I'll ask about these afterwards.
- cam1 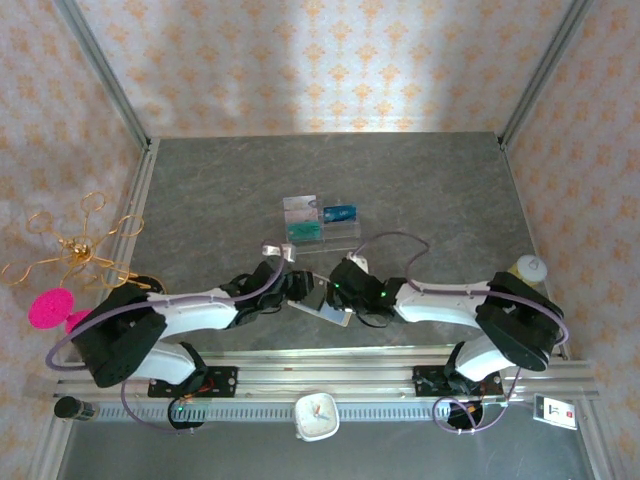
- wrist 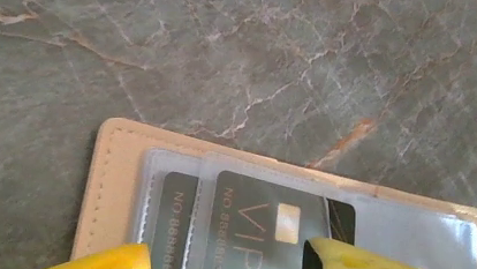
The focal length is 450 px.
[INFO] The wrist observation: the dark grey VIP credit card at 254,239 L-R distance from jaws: Right: 0.9 centimeters
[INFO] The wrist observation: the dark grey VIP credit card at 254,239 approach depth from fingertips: 3.2 centimeters
